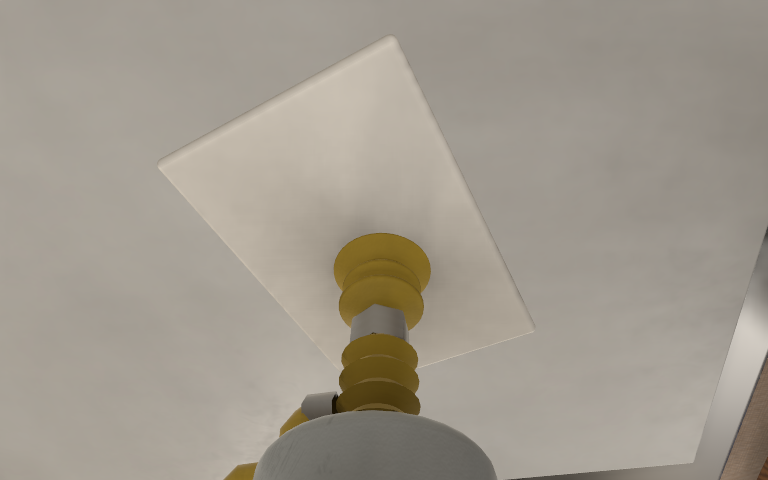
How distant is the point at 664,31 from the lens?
361 millimetres

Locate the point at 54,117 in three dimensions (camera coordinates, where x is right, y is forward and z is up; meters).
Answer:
(-0.280, 0.410, 0.104)

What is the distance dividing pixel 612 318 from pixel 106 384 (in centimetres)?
63.4

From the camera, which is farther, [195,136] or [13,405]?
[13,405]

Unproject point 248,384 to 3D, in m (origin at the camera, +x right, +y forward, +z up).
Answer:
(-0.176, 0.624, -0.187)

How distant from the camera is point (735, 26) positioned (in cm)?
35.8

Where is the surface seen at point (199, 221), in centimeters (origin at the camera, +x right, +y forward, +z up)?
(-18.1, 47.2, 1.8)

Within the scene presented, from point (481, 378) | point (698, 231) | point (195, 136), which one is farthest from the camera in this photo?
point (481, 378)

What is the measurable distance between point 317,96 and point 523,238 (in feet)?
1.349

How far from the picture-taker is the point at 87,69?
38.5cm

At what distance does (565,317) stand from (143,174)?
0.461m

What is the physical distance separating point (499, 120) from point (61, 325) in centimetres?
53.9

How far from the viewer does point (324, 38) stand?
36.8 cm

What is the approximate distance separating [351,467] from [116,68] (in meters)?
0.419

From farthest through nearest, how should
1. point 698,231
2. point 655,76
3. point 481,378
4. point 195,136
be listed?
point 481,378, point 698,231, point 195,136, point 655,76

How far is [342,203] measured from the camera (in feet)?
0.366

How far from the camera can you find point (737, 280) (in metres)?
0.506

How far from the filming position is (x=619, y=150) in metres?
0.420

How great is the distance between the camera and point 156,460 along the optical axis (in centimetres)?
74.1

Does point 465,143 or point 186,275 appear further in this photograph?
point 186,275

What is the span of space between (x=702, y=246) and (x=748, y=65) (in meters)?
0.180

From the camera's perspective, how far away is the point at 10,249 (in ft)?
1.630

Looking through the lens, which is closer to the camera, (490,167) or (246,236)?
(246,236)
